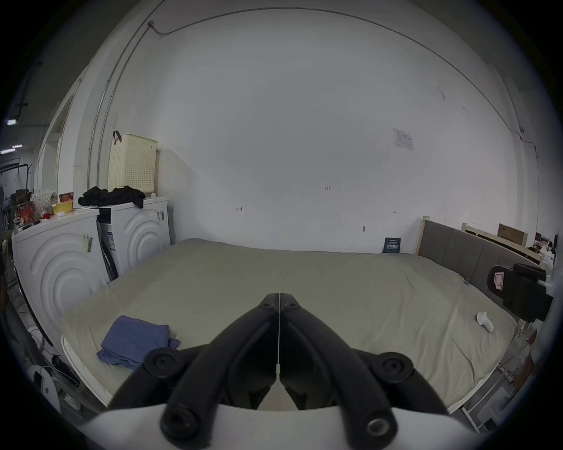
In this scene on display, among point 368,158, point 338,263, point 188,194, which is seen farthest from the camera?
point 188,194

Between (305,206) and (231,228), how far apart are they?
1.936ft

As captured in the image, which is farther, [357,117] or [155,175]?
[155,175]

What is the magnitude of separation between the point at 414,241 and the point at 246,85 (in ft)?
6.485

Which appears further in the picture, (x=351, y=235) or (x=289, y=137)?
(x=351, y=235)

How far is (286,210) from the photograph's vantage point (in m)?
1.205

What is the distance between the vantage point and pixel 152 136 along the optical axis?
3.651 ft

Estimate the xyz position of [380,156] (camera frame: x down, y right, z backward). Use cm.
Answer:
(-54.6, 77.1, -108.7)

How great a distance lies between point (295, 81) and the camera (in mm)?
992

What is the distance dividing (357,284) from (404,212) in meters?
0.892

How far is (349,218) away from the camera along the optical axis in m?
1.196

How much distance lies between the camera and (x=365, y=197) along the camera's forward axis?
3.801 ft

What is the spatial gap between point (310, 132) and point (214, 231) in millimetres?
1065

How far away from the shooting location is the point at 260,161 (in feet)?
3.755

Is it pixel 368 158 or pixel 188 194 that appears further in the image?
pixel 188 194

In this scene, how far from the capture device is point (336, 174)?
44.82 inches

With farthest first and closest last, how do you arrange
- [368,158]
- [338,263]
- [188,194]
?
[188,194], [368,158], [338,263]

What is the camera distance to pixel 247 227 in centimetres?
124.5

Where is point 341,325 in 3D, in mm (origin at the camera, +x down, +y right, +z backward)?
(336, 200, -473)

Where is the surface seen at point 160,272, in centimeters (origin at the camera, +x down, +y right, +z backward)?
(23.5, -60.4, -66.4)

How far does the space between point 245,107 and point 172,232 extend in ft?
4.019

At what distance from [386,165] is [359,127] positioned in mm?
361

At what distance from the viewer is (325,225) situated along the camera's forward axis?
3.986 feet
